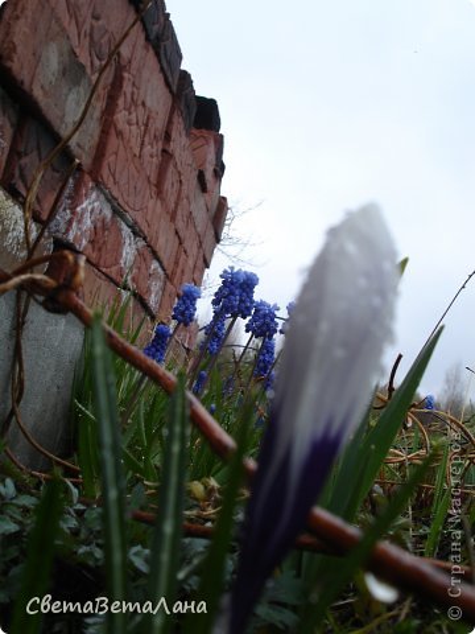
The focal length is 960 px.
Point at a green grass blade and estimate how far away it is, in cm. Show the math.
Position in the image: (379, 440)
Endpoints: (341, 513), (441, 329)
Size in pixels = sqrt((441 - 341)^2 + (513 - 329)^2) = 209 px
Actual size: about 11.2 cm
Distance from the camera = focal length * actual size / size in pixels = 960 * 11.2 / 209 = 51.4 cm
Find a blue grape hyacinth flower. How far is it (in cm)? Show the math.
Position in the image: (235, 293)
Endpoints: (226, 316), (244, 271)
Size in pixels = sqrt((244 - 226)^2 + (316 - 271)^2) = 48 px
Actual size: about 4.0 cm
Distance from the camera = focal length * actual size / size in pixels = 960 * 4.0 / 48 = 80.0 cm
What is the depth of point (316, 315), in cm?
36.5
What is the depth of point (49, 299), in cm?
45.5
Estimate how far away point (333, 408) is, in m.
0.368
